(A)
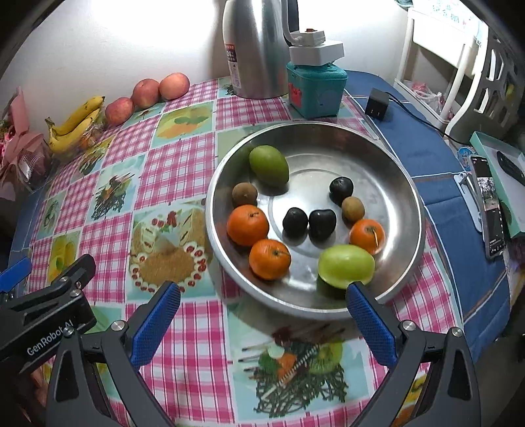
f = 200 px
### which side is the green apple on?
right

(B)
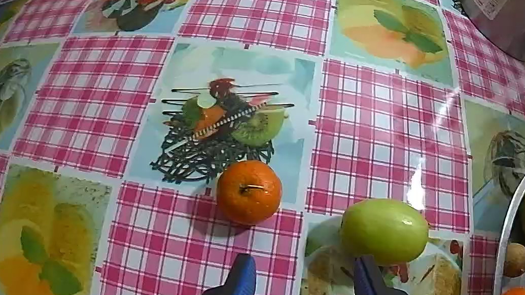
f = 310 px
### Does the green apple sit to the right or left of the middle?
right

